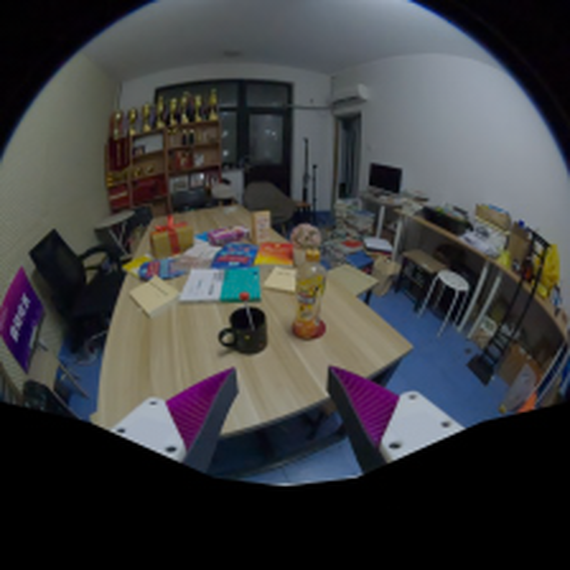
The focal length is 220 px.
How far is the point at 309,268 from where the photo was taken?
475mm

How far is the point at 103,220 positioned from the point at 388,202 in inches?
144.56

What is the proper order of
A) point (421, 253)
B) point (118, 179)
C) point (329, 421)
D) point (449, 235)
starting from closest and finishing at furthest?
point (329, 421) → point (449, 235) → point (421, 253) → point (118, 179)

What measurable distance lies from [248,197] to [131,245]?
1618 millimetres

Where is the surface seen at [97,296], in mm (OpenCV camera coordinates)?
(-1281, 85, 1104)

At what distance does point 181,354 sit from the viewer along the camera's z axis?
49.3cm

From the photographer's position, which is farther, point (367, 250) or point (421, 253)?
point (367, 250)

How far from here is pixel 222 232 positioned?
1.081 meters

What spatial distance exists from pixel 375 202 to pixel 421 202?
30.70 inches

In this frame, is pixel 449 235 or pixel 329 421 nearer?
pixel 329 421

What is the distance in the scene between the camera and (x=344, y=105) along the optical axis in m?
2.728

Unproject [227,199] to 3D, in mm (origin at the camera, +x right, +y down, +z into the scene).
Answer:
(-785, -1149, 2821)

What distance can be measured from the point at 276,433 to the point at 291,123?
4.079 metres

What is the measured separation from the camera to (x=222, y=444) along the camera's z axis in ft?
2.931

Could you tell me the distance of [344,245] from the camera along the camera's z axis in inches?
91.65

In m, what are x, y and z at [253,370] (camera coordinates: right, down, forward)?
(-0.073, 0.195, 0.474)

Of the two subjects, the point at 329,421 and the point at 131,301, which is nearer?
the point at 131,301

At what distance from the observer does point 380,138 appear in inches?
93.28

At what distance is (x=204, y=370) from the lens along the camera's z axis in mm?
463

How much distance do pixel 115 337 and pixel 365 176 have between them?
11.347 ft

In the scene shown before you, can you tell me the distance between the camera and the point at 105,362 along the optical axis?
42.3 cm

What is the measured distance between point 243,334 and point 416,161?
2.687 meters

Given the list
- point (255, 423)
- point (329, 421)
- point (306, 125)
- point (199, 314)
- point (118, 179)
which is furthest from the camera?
point (306, 125)
